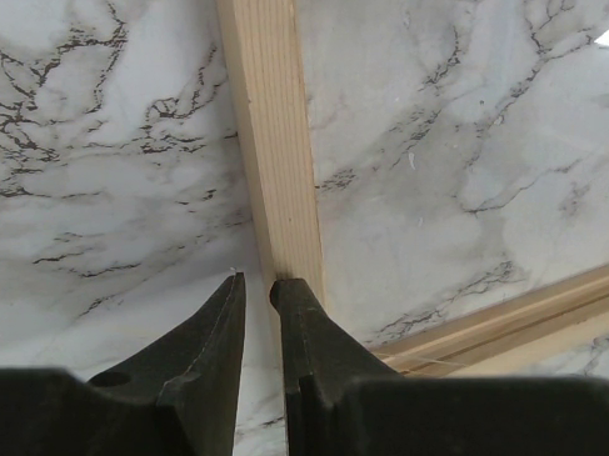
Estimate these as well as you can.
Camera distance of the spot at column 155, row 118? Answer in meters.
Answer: Roughly 0.134 m.
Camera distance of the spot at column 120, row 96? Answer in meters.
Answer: Roughly 0.128 m.
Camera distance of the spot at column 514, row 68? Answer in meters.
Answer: Roughly 0.169 m.
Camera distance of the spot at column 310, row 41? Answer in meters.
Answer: Roughly 0.140 m.
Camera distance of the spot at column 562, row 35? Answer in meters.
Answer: Roughly 0.171 m.
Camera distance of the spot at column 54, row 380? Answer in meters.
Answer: Roughly 0.032 m.
